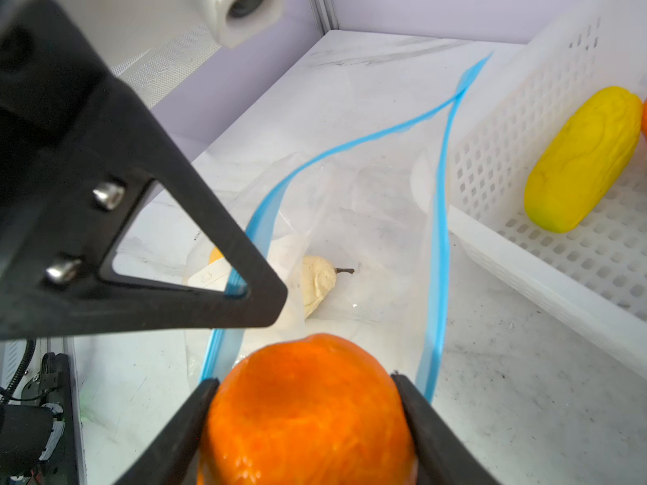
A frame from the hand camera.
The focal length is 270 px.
[INFO] point (529, 368) vs point (39, 434) nearer: point (529, 368)
[INFO] depth reading for point (585, 205): 221 mm
[INFO] est. distance point (529, 368) to point (589, 406): 33 mm
[INFO] distance between point (585, 205) and point (397, 119): 228 mm
[INFO] distance from camera to point (397, 119): 380 mm
